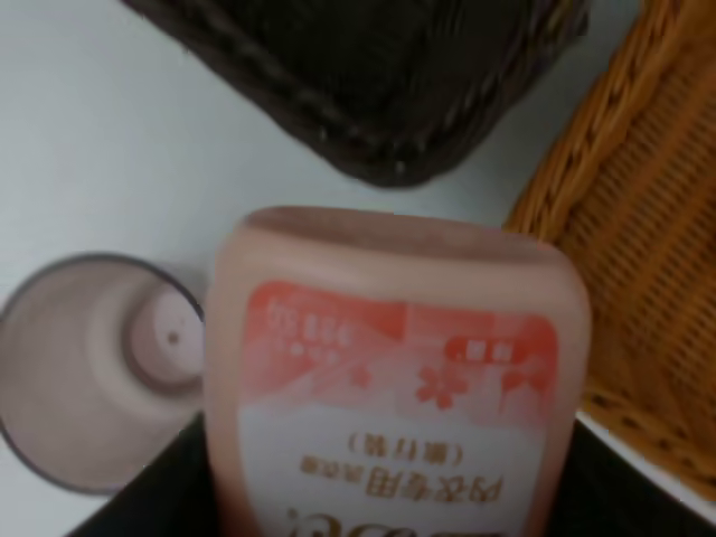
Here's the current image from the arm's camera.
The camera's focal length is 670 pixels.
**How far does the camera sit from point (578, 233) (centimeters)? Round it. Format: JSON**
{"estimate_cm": 31}

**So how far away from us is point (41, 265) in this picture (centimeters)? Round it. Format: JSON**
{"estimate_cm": 30}

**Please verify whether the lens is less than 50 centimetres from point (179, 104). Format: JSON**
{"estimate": true}

